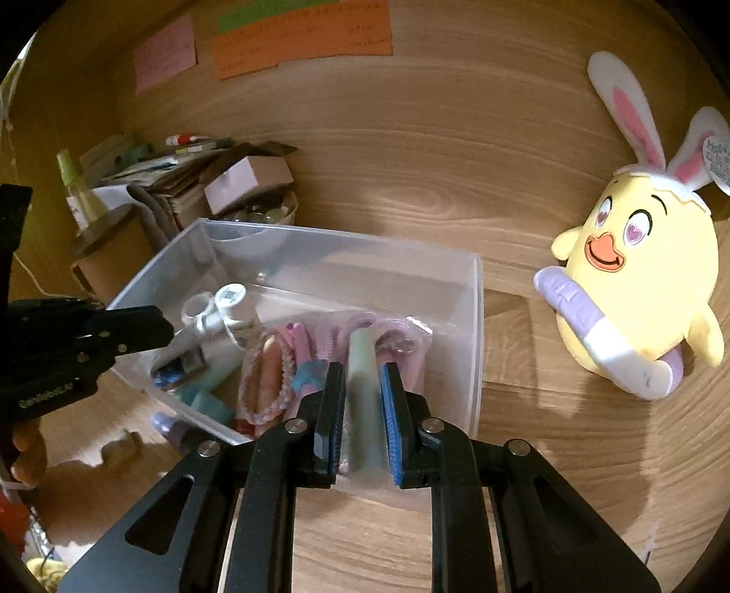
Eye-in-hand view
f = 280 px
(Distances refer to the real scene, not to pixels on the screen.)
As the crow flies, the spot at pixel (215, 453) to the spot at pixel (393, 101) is twenty-eight centimetres.
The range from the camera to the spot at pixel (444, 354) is twenty-one centimetres.
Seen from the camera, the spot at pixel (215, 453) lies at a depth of six centimetres.
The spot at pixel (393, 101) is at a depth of twenty-one centimetres.
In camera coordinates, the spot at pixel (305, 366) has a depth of sixteen centimetres.
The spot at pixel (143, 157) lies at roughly thirty centimetres from the camera.
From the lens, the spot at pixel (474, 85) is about eighteen centimetres away.
